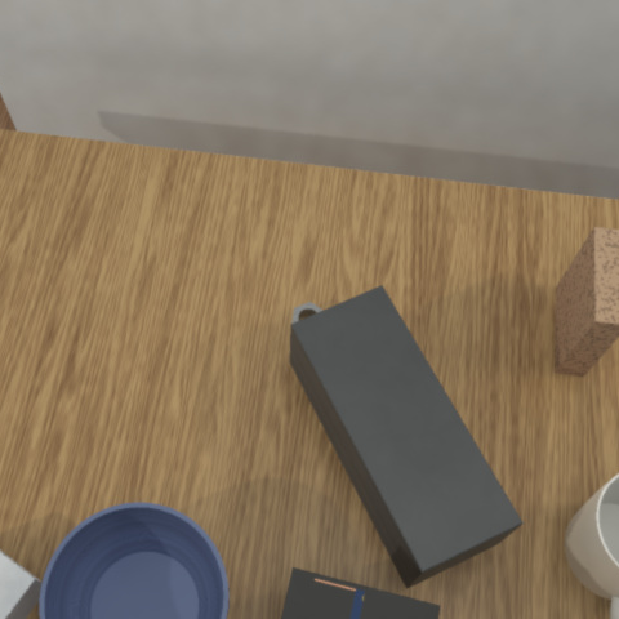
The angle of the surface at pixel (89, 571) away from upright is 37 deg.
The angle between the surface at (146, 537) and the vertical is 36 deg.
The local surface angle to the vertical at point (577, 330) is 0 deg.
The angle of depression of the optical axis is 64 deg.
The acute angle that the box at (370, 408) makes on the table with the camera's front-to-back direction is 30 deg.
